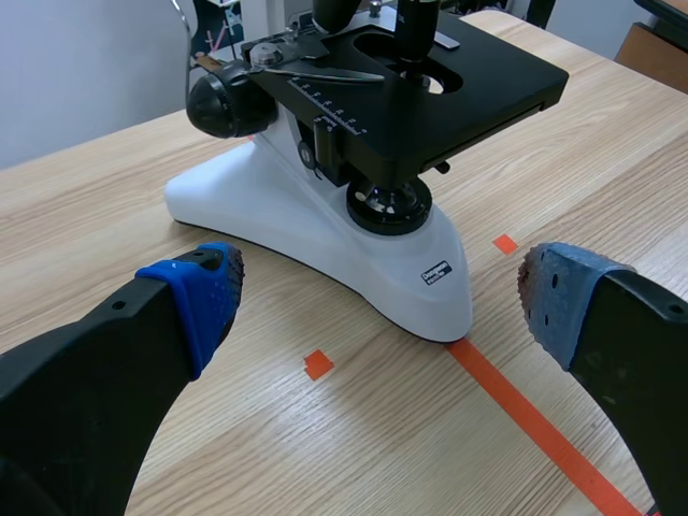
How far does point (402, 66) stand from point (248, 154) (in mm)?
182

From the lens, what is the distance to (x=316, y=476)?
276mm

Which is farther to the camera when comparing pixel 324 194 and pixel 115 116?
pixel 115 116

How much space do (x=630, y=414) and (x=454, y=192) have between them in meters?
0.382

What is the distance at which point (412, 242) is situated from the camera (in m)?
0.313

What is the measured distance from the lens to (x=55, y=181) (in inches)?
17.73

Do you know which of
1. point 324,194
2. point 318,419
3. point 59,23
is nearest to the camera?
point 318,419

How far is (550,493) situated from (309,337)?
19.9 centimetres

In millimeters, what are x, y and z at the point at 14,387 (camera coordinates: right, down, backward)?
(-47, 17, -59)

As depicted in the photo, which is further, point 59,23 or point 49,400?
point 59,23

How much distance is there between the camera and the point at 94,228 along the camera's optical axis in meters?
0.408

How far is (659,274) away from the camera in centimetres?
38.6

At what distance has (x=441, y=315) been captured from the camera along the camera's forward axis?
30.8 centimetres

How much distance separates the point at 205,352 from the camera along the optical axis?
10.8 centimetres

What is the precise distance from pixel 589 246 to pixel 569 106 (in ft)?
0.841

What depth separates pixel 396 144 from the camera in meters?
0.198

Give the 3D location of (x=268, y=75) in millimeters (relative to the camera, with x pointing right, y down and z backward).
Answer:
(-47, -112, -247)

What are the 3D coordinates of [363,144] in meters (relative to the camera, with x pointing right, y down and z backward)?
(0.008, -0.058, -0.201)

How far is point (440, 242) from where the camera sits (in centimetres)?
32.0

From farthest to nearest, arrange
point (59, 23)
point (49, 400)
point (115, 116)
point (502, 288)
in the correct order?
1. point (115, 116)
2. point (59, 23)
3. point (502, 288)
4. point (49, 400)

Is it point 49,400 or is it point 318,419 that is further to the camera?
point 318,419

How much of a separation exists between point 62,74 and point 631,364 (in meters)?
1.386

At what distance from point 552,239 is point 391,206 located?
0.197 m
